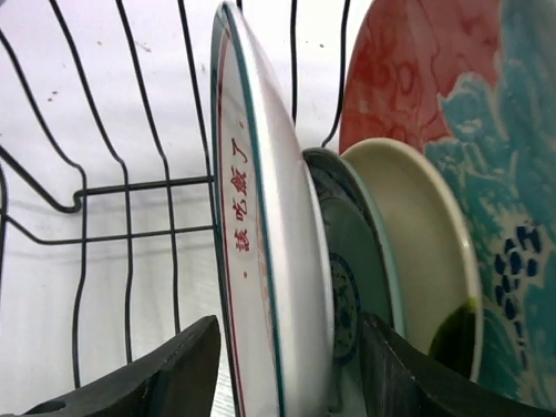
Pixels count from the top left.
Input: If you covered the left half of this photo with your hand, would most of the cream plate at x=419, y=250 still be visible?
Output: yes
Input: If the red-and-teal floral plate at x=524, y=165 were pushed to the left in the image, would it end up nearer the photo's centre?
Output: yes
